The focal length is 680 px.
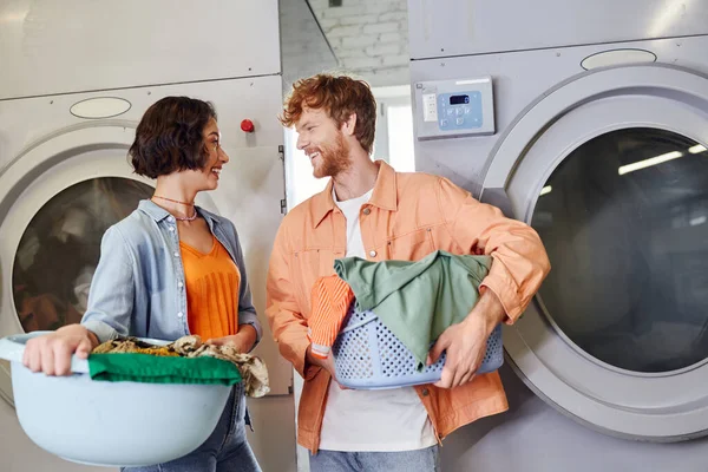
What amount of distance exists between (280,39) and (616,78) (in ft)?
3.08

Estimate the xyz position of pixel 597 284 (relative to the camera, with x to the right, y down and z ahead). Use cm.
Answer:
(61, 12, 171)

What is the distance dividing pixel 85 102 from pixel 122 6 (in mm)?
315

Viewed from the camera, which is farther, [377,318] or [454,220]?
[454,220]

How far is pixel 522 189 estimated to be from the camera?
168cm

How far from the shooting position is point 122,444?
3.44 ft

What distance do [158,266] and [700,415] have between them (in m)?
1.25

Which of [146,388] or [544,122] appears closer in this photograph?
[146,388]

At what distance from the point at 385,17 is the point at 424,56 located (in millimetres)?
1810

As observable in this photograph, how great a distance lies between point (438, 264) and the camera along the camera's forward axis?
1.26 metres

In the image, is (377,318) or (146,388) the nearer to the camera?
(146,388)

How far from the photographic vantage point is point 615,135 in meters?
1.70

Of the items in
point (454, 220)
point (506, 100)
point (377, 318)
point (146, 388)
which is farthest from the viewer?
point (506, 100)

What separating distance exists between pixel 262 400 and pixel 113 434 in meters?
0.91

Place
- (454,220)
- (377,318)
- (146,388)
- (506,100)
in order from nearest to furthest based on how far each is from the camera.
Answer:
(146,388) < (377,318) < (454,220) < (506,100)

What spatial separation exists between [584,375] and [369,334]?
669 mm

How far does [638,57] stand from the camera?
5.64 ft

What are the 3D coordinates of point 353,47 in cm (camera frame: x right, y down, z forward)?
(0, -96, 346)

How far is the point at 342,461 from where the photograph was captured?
1446 mm

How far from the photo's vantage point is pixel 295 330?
4.88 feet

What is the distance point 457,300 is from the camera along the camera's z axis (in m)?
1.28

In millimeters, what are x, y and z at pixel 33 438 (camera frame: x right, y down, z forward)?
(-513, 324, 1090)

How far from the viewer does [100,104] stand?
2.04 m
